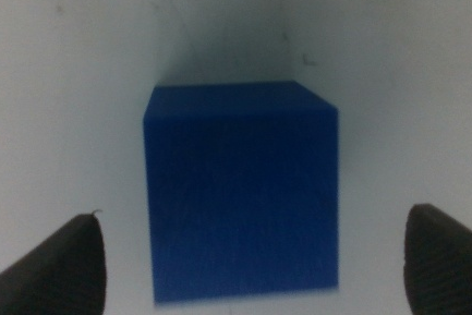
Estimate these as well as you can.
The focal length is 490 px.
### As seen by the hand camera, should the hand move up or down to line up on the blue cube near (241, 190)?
Up in the wrist-cam view.

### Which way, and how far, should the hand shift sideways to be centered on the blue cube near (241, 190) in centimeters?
Maybe 0.4 centimeters left.

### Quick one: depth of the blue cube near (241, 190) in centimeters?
Depth: 11.7 centimeters.

